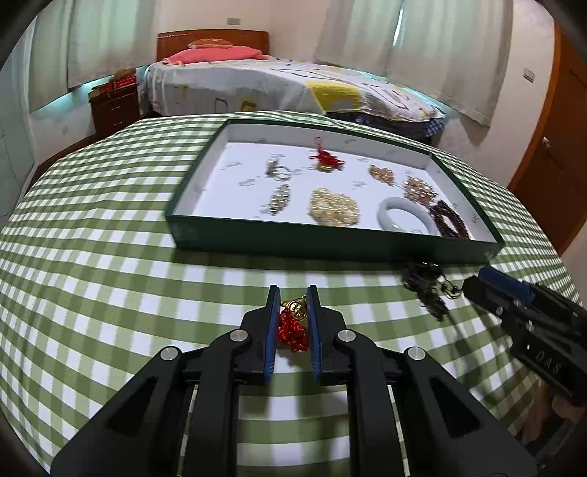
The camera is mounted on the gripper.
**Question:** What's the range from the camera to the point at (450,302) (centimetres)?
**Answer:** roughly 15.5 centimetres

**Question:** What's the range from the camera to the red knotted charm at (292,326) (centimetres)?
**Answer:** roughly 11.4 centimetres

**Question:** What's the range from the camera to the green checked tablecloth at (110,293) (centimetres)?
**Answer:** roughly 12.1 centimetres

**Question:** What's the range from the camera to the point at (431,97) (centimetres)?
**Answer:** roughly 119.6 centimetres

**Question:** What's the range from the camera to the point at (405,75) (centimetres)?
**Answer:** roughly 126.6 centimetres

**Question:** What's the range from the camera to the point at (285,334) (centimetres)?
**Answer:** roughly 11.5 centimetres

